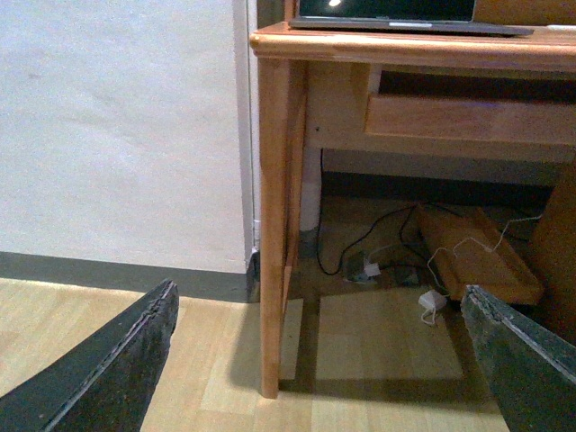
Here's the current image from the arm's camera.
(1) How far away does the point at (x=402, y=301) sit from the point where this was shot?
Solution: 1069 mm
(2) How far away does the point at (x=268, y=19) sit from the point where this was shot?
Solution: 764 mm
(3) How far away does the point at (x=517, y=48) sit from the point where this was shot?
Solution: 380 mm
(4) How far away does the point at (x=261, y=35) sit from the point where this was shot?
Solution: 401 mm
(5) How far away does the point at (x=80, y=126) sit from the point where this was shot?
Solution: 800 mm
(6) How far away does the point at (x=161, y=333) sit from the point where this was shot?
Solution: 89 mm
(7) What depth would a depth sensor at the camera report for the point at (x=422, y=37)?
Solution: 404 mm
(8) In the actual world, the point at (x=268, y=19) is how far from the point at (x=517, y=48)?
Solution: 538 mm
